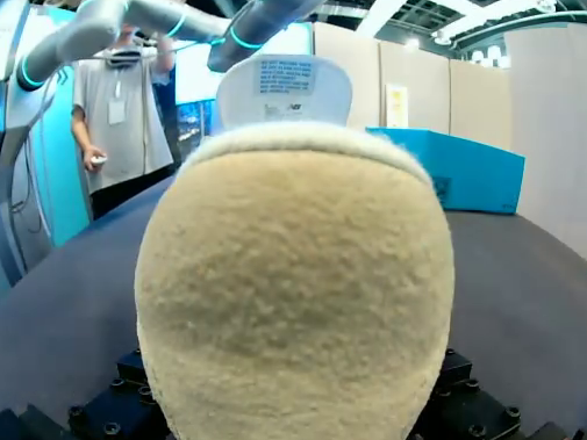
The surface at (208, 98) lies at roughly 163.4cm from the camera.
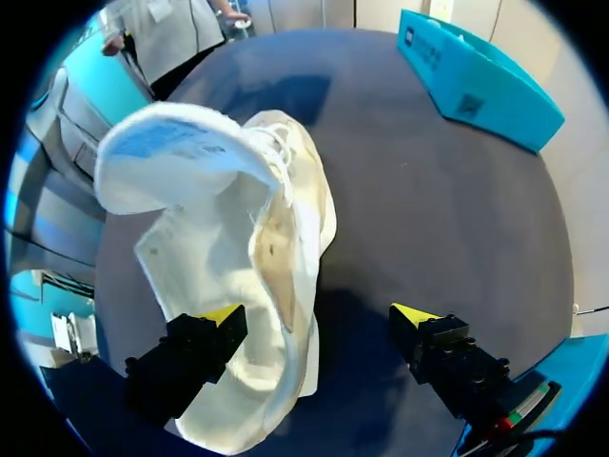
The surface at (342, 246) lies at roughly 18.8cm from the camera.
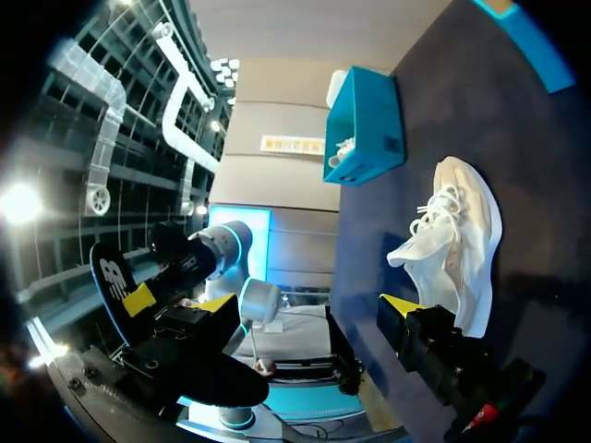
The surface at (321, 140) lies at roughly 226.6cm from the camera.
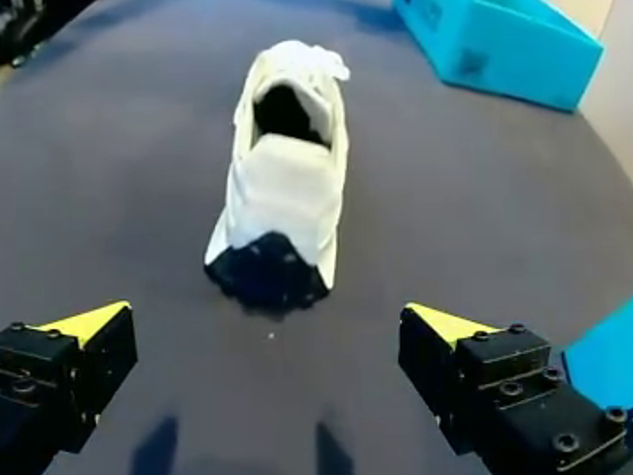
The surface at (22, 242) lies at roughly 23.8cm from the camera.
